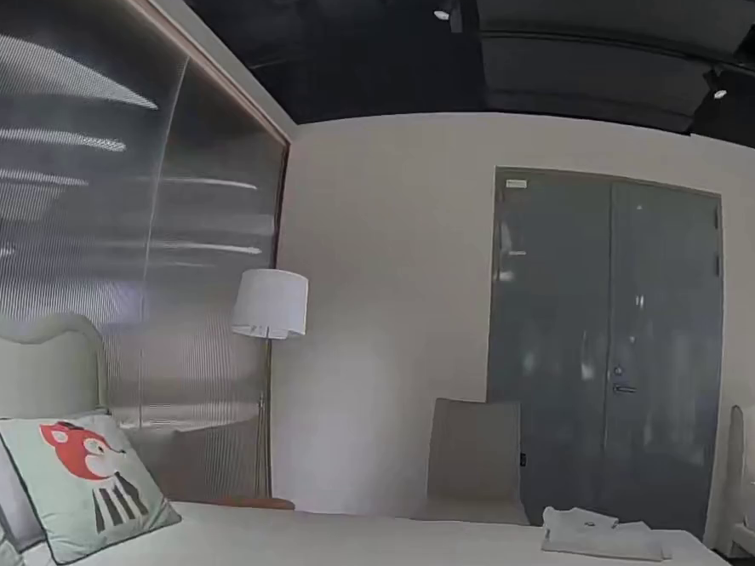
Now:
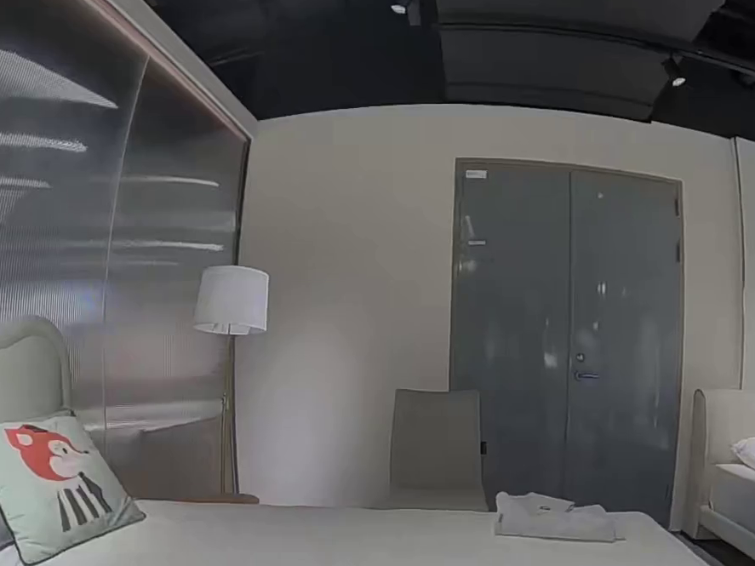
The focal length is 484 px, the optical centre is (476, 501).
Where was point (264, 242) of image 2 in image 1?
[303, 247]
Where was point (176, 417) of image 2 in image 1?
[212, 419]
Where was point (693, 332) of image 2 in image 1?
[731, 347]
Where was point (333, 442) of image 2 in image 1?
[368, 449]
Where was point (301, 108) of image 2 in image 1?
[341, 113]
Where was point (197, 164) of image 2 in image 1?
[236, 167]
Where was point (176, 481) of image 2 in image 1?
[210, 483]
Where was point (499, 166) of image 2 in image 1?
[539, 176]
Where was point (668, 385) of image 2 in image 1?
[705, 401]
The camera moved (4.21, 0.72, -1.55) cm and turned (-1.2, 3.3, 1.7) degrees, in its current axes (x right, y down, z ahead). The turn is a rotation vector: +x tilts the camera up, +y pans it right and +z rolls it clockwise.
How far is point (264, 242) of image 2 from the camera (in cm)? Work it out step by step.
Match in image 1: (303, 247)
Lens distortion: too large to triangulate
Estimated depth: about 257.2 cm
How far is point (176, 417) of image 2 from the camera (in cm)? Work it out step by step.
Match in image 1: (212, 419)
Lens distortion: too large to triangulate
Estimated depth: about 218.1 cm
